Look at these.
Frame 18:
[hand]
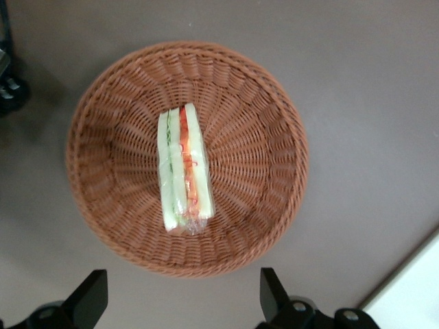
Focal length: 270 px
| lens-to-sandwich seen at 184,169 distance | 28.3 cm. |
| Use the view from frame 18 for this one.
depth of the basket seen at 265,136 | 36.4 cm. |
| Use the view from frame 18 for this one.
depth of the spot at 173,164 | 28.4 cm. |
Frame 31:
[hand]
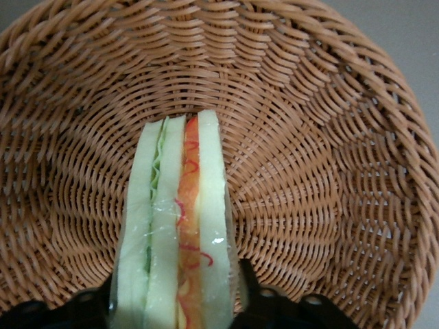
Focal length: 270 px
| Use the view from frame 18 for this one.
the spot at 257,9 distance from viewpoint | 33.5 cm. |
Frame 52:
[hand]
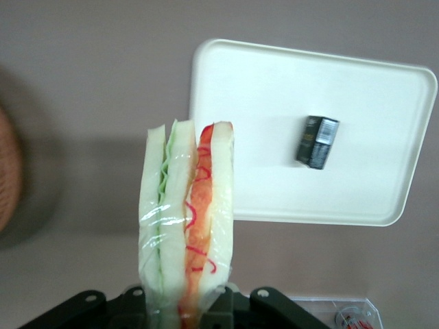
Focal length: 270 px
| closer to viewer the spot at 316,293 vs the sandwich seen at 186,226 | The sandwich seen at 186,226. |
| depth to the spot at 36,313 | 44.0 cm. |
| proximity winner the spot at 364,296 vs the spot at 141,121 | The spot at 141,121. |
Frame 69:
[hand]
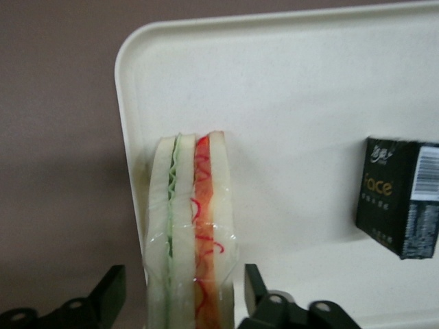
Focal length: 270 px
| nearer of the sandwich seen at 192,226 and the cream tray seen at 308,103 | The sandwich. |
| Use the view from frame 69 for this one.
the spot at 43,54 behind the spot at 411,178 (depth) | 4.0 cm. |
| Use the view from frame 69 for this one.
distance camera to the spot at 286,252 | 21.7 cm. |
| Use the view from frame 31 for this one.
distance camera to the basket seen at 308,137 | 18.3 cm. |
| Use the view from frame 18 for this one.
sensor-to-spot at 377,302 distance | 42.4 cm. |
